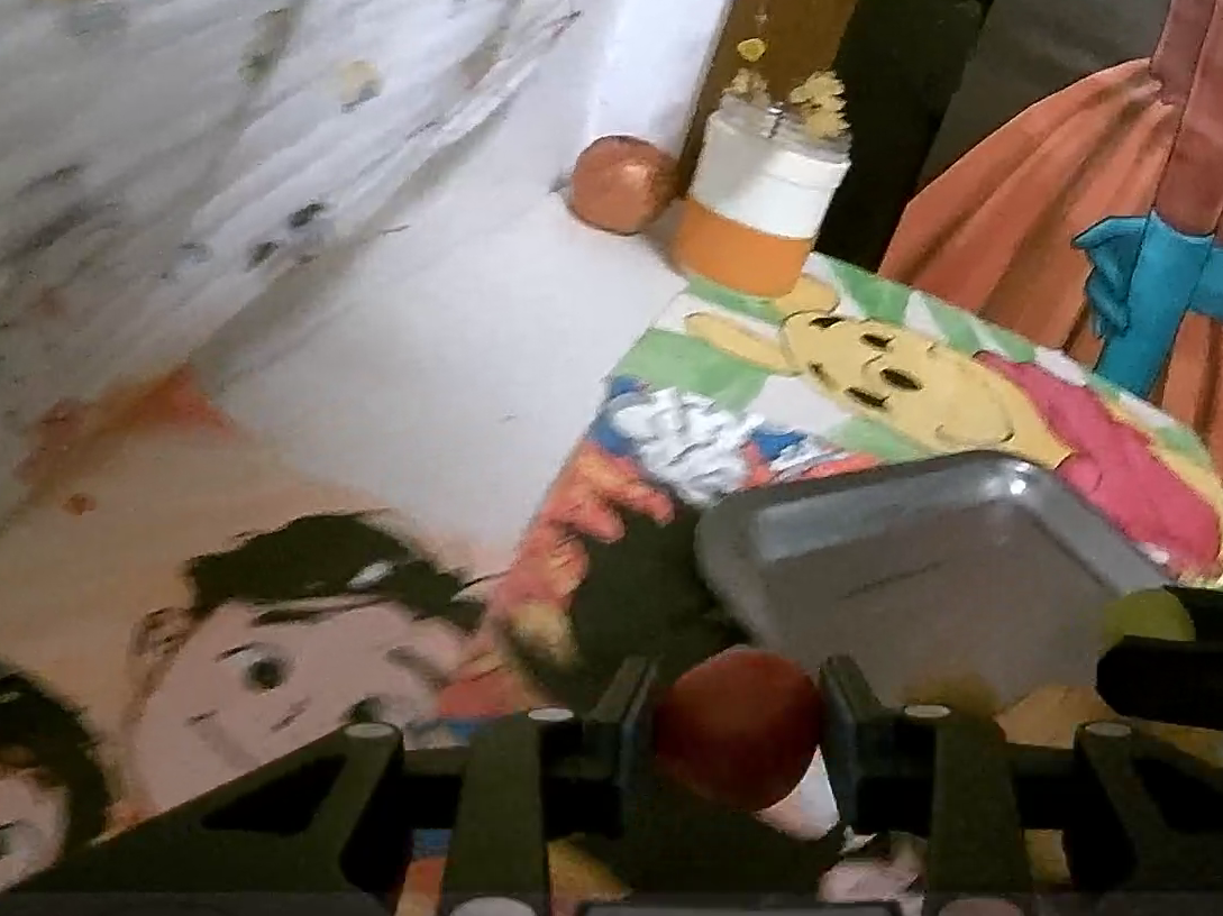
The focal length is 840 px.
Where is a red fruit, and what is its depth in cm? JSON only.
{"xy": [738, 729], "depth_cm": 14.7}
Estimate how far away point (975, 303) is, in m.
0.769
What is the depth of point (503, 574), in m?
0.233
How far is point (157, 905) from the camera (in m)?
0.049
